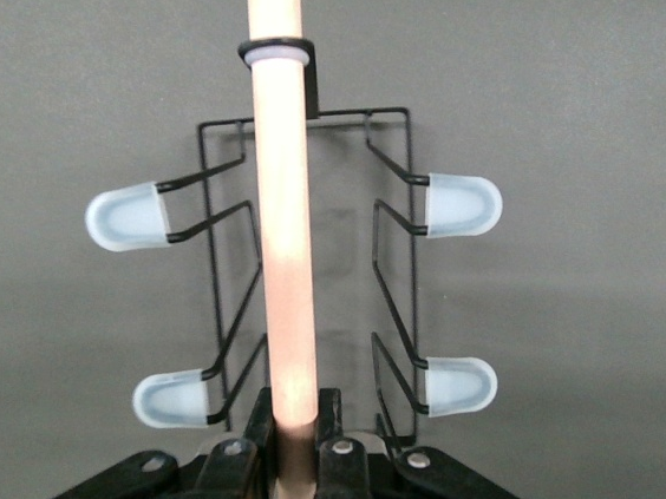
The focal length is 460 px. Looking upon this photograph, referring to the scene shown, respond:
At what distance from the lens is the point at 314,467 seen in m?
0.135

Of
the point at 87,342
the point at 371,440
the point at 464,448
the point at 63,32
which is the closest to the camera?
the point at 371,440

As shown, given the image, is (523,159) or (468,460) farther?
(468,460)

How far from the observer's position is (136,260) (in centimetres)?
31.5

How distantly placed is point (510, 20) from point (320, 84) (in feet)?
0.430

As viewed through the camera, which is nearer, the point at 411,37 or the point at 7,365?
the point at 411,37

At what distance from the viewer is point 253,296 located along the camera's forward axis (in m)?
0.321

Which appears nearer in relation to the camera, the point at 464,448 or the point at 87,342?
the point at 87,342

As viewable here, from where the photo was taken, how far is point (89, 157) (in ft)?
0.998

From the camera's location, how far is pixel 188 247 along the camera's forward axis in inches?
12.40

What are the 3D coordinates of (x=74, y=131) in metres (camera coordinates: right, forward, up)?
(-0.171, 0.302, 0.078)

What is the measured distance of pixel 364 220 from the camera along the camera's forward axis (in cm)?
31.6

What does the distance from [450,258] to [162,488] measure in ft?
0.840

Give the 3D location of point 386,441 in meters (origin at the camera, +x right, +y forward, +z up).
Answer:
(0.038, 0.320, -0.136)

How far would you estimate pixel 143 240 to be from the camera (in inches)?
5.72

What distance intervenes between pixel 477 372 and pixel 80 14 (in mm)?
315

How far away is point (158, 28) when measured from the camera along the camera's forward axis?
0.294m

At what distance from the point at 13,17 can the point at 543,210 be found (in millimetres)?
371

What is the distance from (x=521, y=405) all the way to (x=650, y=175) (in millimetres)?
188

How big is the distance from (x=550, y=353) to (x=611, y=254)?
83 mm

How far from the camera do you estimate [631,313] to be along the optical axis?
0.334 m

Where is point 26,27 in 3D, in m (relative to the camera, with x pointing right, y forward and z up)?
(-0.195, 0.292, 0.141)

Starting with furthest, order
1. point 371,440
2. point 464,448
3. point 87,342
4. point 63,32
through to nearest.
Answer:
point 464,448 → point 87,342 → point 63,32 → point 371,440
